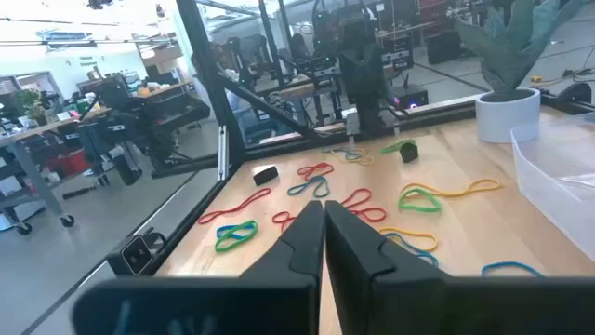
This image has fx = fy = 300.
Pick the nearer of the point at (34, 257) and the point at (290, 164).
the point at (290, 164)
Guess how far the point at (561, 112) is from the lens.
0.591 m
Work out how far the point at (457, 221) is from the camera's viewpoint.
0.370 m
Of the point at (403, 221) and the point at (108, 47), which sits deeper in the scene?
the point at (108, 47)
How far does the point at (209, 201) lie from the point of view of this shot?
0.635 m
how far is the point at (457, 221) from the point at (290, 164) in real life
0.409 m
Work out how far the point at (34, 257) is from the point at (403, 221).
2.992 m
